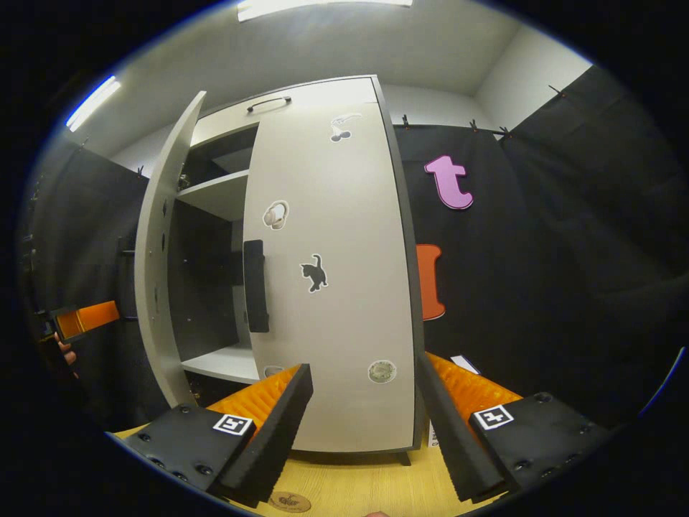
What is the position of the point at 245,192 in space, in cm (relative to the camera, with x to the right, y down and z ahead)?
(-24.0, -18.1, 49.6)

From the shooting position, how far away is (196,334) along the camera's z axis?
0.485 metres

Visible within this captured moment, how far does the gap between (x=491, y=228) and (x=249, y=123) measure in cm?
85.5

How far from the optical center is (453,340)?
0.716 meters

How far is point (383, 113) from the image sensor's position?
35.1 centimetres

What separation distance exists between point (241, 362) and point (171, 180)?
1.686 feet

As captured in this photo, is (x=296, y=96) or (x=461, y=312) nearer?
(x=296, y=96)

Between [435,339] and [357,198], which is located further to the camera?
[435,339]

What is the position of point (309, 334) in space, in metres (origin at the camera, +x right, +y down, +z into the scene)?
(-0.052, 0.125, 0.316)

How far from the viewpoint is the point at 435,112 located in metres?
1.307

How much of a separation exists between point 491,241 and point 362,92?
0.701 m

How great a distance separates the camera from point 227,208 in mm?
592

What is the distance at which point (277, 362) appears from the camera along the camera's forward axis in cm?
31.7

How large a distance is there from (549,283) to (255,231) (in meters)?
1.005

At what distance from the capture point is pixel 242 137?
0.457 meters

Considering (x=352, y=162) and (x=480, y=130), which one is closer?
(x=352, y=162)

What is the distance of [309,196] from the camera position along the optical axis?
1.121 ft
